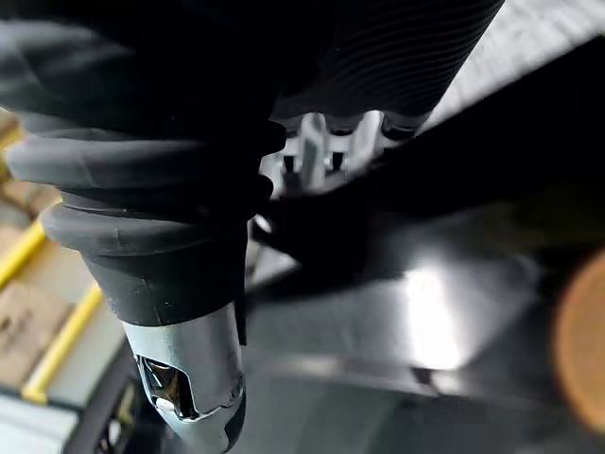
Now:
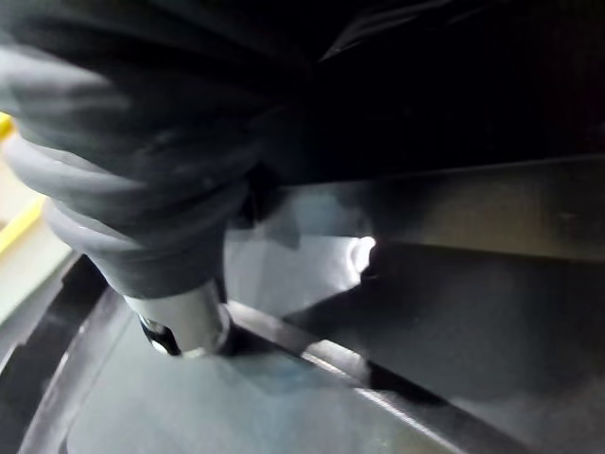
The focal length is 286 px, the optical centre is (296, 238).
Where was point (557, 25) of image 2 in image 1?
on the gripper
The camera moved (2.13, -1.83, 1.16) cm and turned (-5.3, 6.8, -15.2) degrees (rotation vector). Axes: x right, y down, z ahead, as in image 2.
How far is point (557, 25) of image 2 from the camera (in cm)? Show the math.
In image 1: it moves with the camera, so can't triangulate
Depth by eye ~ 4.9 cm
